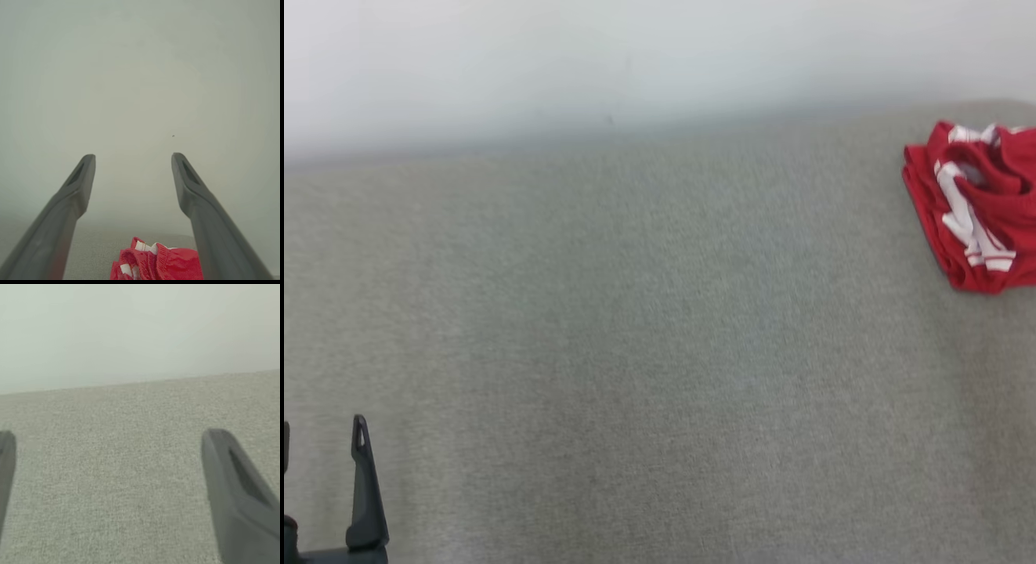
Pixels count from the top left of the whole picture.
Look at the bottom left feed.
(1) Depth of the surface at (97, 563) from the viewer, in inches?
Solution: The surface at (97, 563) appears at a camera distance of 10.1 inches.
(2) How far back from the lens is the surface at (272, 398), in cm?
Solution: The distance from the camera to the surface at (272, 398) is 40.4 centimeters.
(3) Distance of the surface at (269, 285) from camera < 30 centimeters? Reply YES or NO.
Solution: NO.
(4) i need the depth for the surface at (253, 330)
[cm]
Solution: The camera sees the surface at (253, 330) at a depth of 61.5 centimeters.
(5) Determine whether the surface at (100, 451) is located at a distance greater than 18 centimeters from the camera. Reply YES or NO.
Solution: YES.
